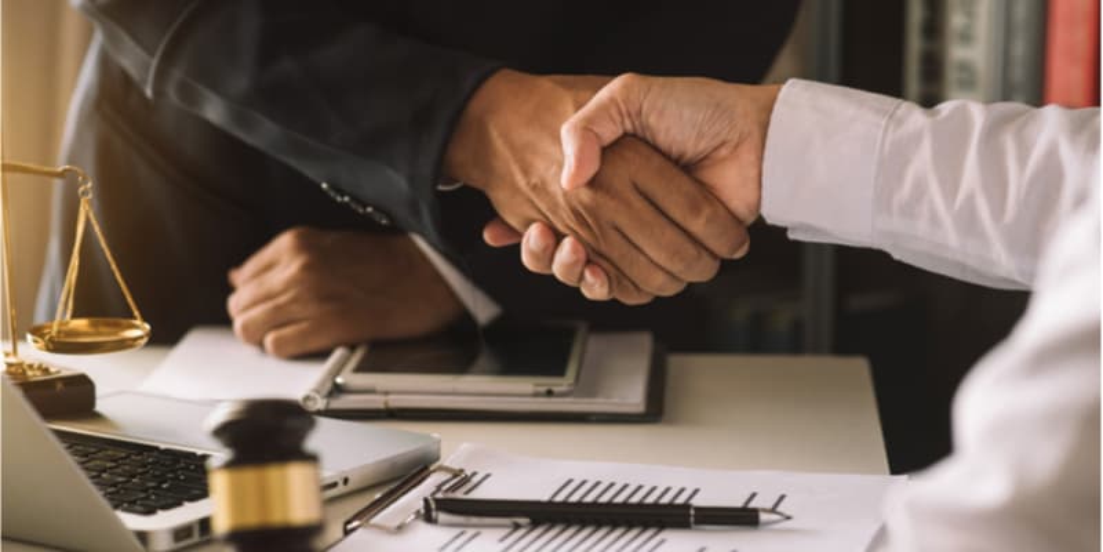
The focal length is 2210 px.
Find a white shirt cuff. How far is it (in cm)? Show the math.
Position in the image: (823, 162)
Opposite edges: (816, 240), (830, 86)
Span in the image = √((830 − 816)² + (240 − 86)²) = 155 px
Real span ≈ 10.1 cm
Distance = focal length × real span ÷ span in the image = 2210 × 10.1 ÷ 155 = 144.0 cm
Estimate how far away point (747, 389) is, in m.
1.535
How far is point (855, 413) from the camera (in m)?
1.470
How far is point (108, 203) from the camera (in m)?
1.769
